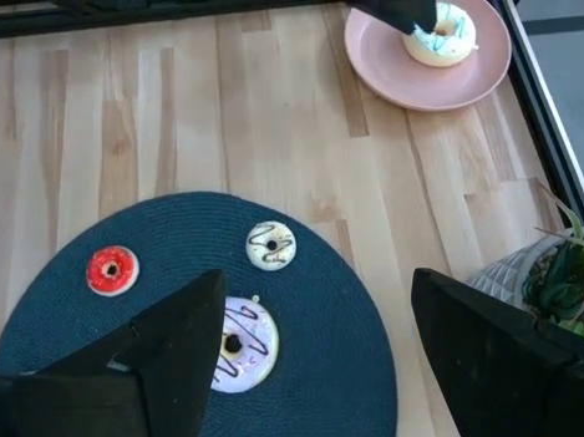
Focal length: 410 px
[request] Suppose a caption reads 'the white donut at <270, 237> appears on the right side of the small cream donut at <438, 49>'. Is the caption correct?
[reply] No
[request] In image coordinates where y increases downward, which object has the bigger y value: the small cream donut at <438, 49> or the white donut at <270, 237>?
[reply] The white donut
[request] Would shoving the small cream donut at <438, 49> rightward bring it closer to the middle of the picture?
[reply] No
